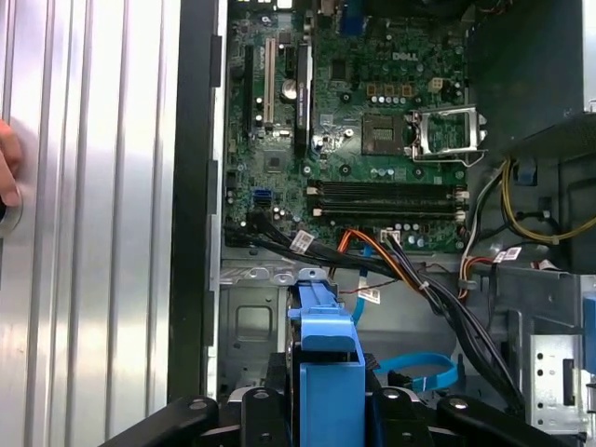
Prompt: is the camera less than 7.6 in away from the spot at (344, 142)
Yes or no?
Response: No.

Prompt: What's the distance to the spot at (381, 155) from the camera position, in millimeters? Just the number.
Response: 376

